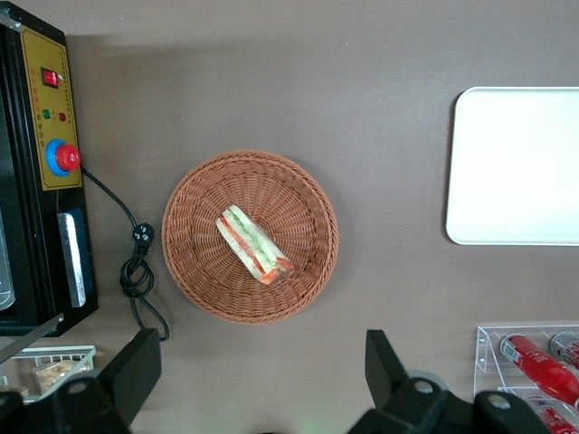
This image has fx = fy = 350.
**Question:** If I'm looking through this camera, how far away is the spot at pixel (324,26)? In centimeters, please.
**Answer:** 57.1 cm.

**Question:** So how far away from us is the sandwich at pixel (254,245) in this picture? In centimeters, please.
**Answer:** 53.9 cm.

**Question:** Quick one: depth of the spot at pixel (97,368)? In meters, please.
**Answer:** 0.688 m.

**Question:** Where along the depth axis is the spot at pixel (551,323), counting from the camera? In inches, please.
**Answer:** 25.3 in.

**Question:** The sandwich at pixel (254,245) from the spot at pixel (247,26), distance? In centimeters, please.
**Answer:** 36.0 cm.

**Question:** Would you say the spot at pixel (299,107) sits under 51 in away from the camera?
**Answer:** Yes.

